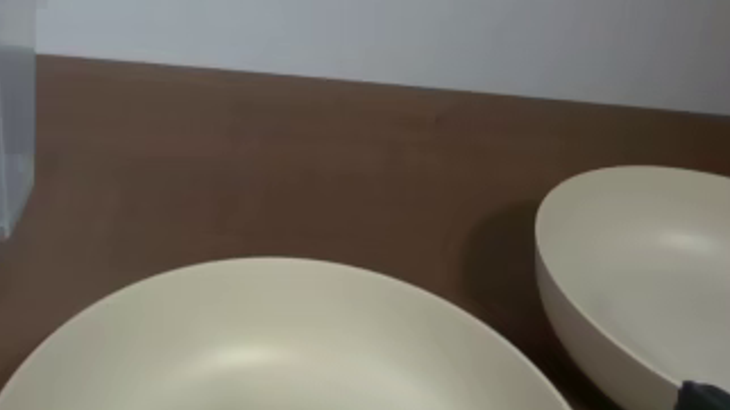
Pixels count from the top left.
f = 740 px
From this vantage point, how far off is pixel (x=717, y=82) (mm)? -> around 646 millimetres
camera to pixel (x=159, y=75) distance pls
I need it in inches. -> around 23 inches
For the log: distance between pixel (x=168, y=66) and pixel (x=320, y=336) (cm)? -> around 36 centimetres
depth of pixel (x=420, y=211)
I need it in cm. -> around 47 centimetres
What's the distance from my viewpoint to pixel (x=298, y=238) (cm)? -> around 43 centimetres
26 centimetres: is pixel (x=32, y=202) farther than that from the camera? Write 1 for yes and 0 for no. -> 1
